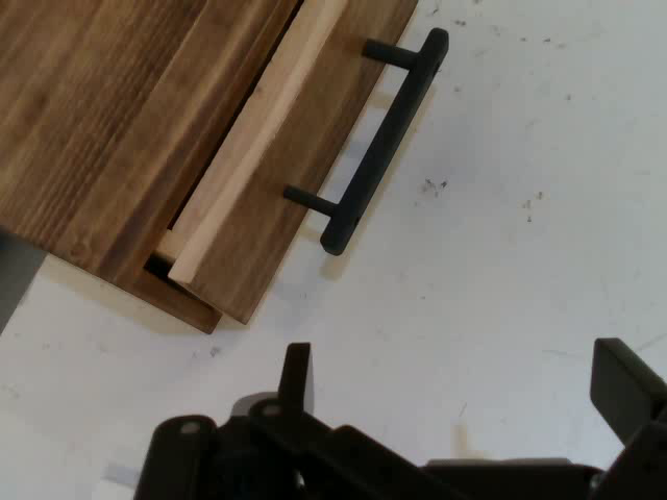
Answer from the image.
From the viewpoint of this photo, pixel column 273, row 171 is 412 millimeters away.
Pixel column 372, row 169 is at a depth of 426 millimeters.
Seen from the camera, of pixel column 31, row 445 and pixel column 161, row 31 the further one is pixel column 31, row 445.
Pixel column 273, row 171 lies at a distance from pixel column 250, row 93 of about 52 millimeters.
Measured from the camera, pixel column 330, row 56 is 425 millimeters away.
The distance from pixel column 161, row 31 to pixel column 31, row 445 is 322 millimeters.
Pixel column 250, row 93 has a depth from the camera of 410 millimeters.
